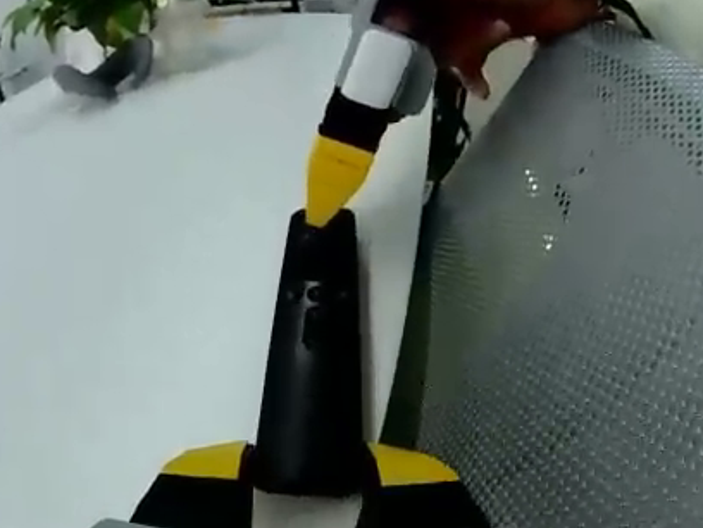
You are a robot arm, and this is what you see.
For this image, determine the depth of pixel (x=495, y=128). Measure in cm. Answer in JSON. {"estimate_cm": 18.7}
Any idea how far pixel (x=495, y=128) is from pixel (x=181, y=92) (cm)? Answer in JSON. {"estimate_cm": 41.9}
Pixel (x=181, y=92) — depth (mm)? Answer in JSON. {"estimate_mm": 419}
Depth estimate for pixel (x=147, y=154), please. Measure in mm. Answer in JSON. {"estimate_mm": 284}
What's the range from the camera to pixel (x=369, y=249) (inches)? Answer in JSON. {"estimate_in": 8.1}
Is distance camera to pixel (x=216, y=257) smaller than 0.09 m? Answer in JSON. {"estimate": false}
